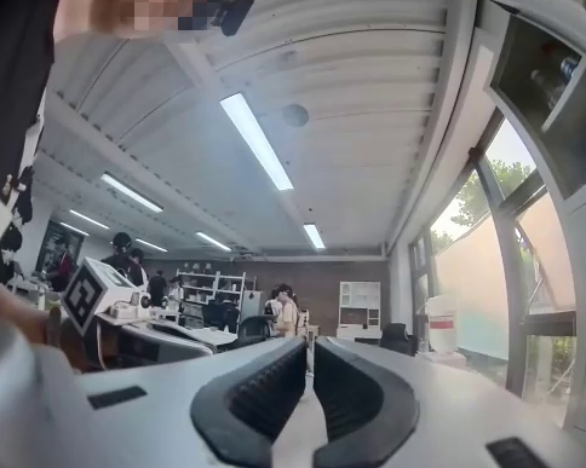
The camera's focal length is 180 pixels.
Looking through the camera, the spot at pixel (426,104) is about 4.0 ft away.
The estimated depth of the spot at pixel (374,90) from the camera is 4.1 ft.
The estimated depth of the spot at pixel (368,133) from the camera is 5.5 ft.
